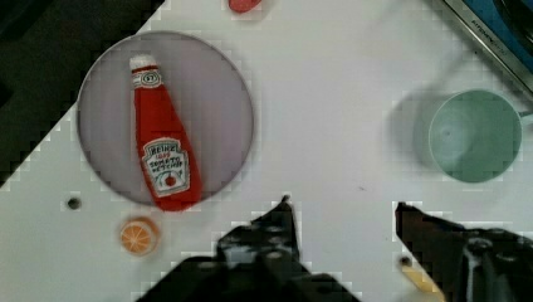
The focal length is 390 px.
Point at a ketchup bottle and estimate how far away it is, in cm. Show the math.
Pixel: (162, 147)
Edges: (136, 56), (182, 209)
Apparent size = sqrt((182 - 136)**2 + (209 - 56)**2) = 160 px
Actual size ~ 22.2 cm
Distance from the camera = focal length * actual size / apparent size = 390 * 22.2 / 160 = 54.1 cm
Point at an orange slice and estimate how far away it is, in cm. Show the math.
Pixel: (138, 234)
Edges: (121, 236), (159, 236)
Apparent size = 159 - 121 = 38 px
Actual size ~ 5.2 cm
Distance from the camera = focal length * actual size / apparent size = 390 * 5.2 / 38 = 53.4 cm
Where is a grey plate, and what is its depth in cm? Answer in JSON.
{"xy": [107, 125], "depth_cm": 55.3}
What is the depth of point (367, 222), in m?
0.57
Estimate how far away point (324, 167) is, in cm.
57.1
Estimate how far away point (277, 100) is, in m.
0.57
